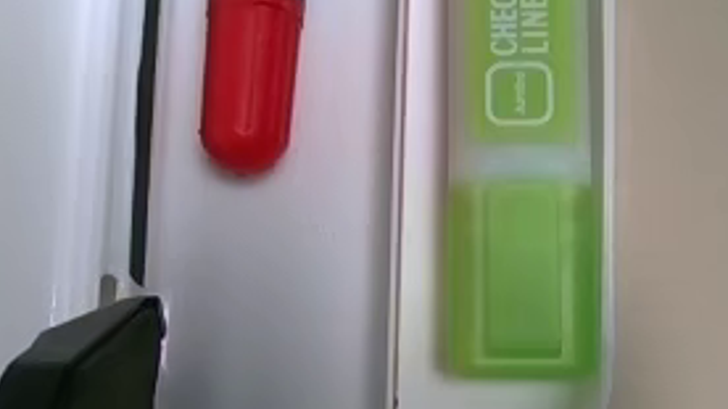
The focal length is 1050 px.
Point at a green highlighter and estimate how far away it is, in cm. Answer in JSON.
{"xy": [523, 225], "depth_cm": 17.5}
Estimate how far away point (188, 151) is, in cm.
18.7
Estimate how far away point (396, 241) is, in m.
0.184
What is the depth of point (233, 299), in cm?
18.3
